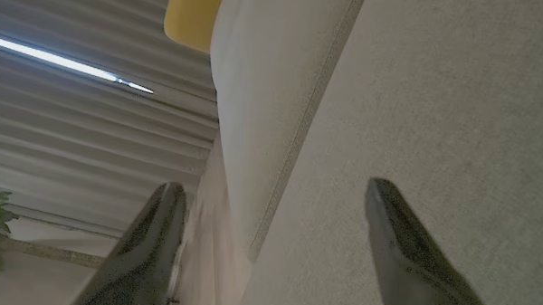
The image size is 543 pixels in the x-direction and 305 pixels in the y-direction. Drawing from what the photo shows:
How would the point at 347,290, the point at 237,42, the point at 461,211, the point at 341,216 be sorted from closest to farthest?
1. the point at 461,211
2. the point at 347,290
3. the point at 341,216
4. the point at 237,42

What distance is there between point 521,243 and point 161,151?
3.844 m

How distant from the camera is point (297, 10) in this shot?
27.76 inches

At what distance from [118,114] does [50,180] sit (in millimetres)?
848

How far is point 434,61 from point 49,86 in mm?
3832

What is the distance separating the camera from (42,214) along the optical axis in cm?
391.0

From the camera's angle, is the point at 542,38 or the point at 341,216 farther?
the point at 341,216

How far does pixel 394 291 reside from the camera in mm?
84

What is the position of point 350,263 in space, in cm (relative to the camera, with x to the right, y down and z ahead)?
(4.7, 6.6, 26.2)

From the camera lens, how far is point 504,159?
180 mm

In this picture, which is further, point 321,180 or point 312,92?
point 312,92

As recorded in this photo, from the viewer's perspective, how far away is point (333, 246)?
289mm

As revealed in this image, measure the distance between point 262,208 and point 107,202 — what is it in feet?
11.848

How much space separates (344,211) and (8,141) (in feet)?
13.277

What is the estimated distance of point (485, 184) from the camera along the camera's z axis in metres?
0.186

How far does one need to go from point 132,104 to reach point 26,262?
149.3 cm

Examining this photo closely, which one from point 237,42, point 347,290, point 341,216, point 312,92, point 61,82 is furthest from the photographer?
point 61,82

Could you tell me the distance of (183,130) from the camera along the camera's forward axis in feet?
12.534

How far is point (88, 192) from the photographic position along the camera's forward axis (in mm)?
3902

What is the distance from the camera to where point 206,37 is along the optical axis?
2793 mm

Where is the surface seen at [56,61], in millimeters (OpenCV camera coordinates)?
(-1686, -716, 3493)

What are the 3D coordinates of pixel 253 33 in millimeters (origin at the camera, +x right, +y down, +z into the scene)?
(-41, -276, 1046)

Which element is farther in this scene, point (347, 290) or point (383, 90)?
point (383, 90)
